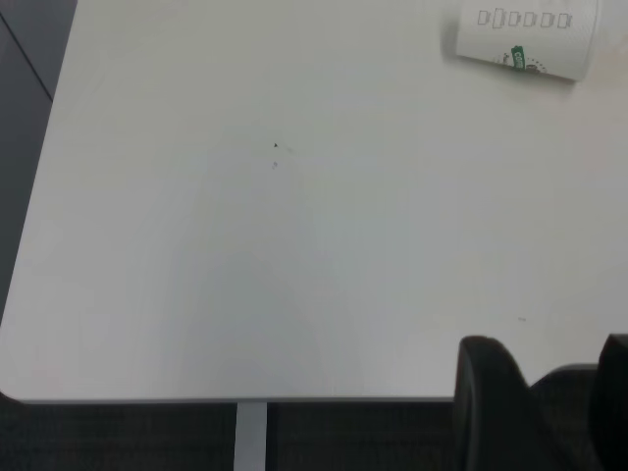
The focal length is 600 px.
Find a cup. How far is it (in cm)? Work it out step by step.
Location: (537, 36)
Edges: (459, 23), (592, 40)
Apparent size = √((592 − 459)² + (40 − 23)²) = 134 px
True size ≈ 11.8 cm
Depth = focal length × true size ÷ apparent size = 600 × 11.8 ÷ 134 = 52.8 cm
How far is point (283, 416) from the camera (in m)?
1.279
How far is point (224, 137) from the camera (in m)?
0.570
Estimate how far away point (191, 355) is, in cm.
47.6
